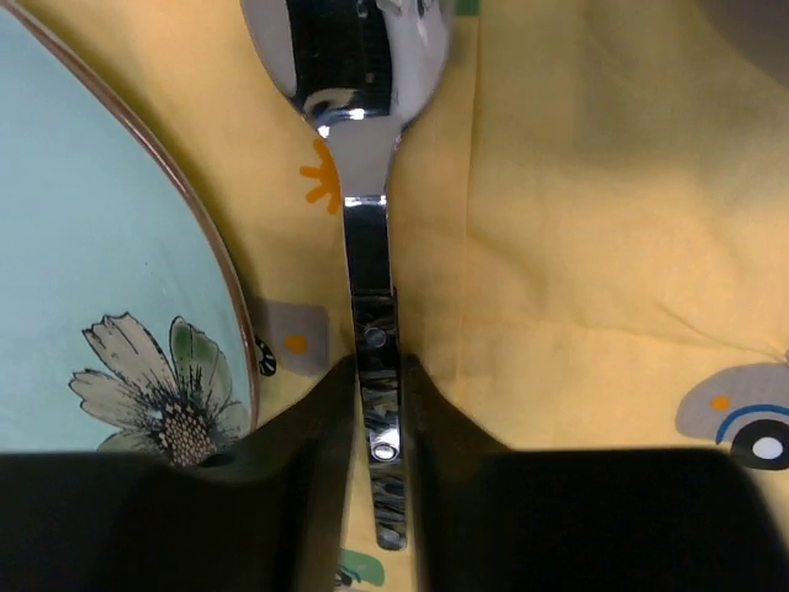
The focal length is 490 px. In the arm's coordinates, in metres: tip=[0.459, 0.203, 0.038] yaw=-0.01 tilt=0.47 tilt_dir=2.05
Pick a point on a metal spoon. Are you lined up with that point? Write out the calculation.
Metal spoon: at (358, 64)
Going straight down, the gripper lands at: (379, 362)
Error right in the image ≈ 0.003 m
Error up in the image ≈ 0.083 m
Image right, in the arm's axes = (cos(yaw), sin(yaw)) = (cos(-0.01), sin(-0.01)) = (1.000, -0.010)
Image up, in the arm's axes = (-sin(yaw), cos(yaw)) = (0.010, 1.000)
Move = error right × image right + error up × image up = 0.003 × (1.000, -0.010) + 0.083 × (0.010, 1.000) = (0.004, 0.083) m
New position = tip + move = (0.459, 0.203) + (0.004, 0.083) = (0.463, 0.286) m
Distance to move = √(0.004² + 0.083²) = 0.083 m
Lined up (within 0.02 m)? 0.083 ≥ 0.02, so no
